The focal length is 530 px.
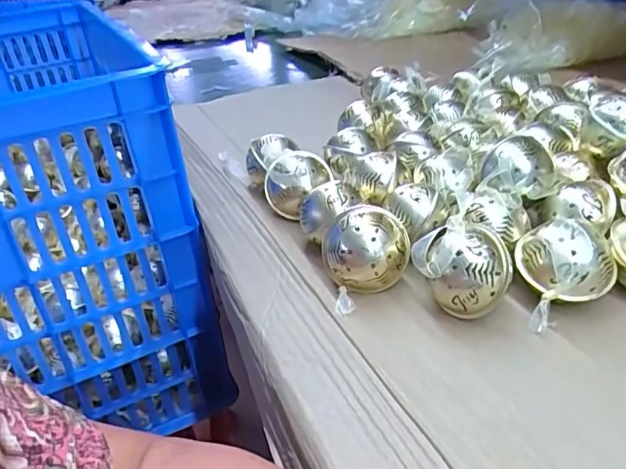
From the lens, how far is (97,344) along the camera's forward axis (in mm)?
552

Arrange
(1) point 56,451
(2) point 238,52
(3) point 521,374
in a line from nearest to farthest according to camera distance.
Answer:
1. (1) point 56,451
2. (3) point 521,374
3. (2) point 238,52

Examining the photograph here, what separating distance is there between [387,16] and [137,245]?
0.73 m

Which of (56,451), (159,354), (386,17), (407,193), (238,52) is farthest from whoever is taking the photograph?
(238,52)

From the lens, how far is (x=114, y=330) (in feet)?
1.85

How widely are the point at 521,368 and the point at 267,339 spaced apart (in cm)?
16.0

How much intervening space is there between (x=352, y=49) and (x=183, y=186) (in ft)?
2.17

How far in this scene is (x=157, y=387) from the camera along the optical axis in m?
0.59

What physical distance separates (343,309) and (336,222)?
64mm

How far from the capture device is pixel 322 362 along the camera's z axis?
0.33 metres

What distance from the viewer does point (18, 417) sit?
0.21 metres

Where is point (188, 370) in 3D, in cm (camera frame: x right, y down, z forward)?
(-14.1, 15.4, 59.9)

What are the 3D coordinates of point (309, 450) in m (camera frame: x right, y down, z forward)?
(-0.002, 0.118, 0.290)

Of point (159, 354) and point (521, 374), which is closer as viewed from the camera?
point (521, 374)

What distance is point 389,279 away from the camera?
385mm

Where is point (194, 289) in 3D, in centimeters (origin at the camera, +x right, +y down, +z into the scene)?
(-12.5, 5.8, 55.9)

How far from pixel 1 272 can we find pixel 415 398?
0.37 m

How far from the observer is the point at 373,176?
45.3 centimetres

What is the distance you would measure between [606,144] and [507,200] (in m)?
0.11

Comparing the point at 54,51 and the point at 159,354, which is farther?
the point at 54,51

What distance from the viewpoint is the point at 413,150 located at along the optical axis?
1.594 ft

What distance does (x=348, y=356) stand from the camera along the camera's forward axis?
1.083ft

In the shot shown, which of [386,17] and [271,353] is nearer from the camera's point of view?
[271,353]
